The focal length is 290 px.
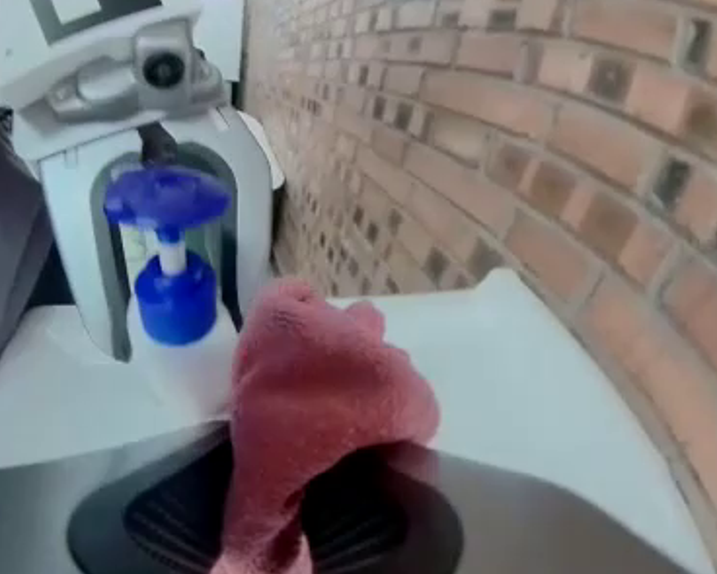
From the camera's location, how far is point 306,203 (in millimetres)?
1046

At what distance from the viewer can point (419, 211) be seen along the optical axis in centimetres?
51.2

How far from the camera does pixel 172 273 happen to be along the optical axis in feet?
0.261

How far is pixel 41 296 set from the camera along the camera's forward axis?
0.163m

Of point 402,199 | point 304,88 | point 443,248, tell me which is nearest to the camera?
point 443,248

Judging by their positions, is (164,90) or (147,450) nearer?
(147,450)

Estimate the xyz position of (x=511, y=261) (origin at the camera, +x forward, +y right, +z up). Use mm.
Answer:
(364, 188, 30)

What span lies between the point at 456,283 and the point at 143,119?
17.02 inches

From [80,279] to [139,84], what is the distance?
8.5 cm

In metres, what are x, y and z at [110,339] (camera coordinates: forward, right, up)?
(0.089, -0.097, -0.023)

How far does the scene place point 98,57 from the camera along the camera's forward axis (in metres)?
0.066

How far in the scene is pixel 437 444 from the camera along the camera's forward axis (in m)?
0.224

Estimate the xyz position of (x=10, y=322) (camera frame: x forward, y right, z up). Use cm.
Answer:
(12.9, -27.3, -3.2)

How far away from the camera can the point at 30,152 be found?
63 mm

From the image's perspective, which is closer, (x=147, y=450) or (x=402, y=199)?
(x=147, y=450)

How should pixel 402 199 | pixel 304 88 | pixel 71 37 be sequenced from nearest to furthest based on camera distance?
pixel 71 37
pixel 402 199
pixel 304 88

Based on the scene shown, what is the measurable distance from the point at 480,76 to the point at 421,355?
0.368 meters

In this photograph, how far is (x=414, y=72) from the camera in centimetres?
46.9

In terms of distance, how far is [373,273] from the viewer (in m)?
0.667

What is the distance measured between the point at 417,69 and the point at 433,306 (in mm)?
418

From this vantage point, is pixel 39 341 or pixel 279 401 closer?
pixel 279 401

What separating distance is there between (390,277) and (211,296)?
0.526m
